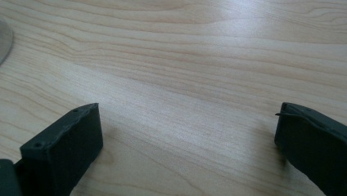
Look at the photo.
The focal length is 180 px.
Question: What's the 3D distance the bare wooden table at (184,82) to the spot at pixel (31,55)? [cm]
Answer: 10.9 cm

Question: Which has the lower depth value, the spot at pixel (31,55) or the spot at pixel (260,166)?
Answer: the spot at pixel (260,166)

Question: Identify the one closer to the camera: the bare wooden table at (184,82) or the spot at pixel (285,169).
Answer: the spot at pixel (285,169)

